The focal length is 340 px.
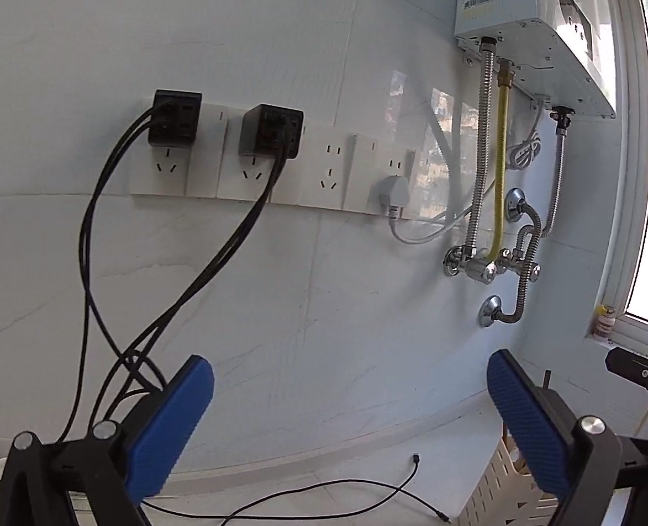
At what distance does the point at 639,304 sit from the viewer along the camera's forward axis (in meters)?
0.53

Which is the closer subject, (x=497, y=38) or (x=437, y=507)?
(x=497, y=38)

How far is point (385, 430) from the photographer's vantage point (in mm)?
542

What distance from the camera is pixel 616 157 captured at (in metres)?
0.50

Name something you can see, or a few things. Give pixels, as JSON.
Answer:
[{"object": "loose black cable", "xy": [304, 489]}]

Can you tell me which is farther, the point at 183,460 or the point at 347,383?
the point at 347,383

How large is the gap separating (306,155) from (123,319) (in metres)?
0.26

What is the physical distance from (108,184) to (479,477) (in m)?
0.67

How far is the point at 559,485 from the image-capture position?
0.05m

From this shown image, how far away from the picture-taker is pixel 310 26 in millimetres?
307

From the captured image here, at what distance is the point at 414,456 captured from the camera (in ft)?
1.69

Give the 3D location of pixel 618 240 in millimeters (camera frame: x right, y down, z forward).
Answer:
(663, -53, 554)

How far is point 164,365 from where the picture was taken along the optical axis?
0.34m

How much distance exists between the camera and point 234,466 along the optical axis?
0.41 metres

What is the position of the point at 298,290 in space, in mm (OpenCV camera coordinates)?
(-29, 31, 391)

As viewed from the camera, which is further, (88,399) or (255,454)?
(255,454)

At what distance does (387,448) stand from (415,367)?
165mm

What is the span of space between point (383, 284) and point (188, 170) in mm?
283
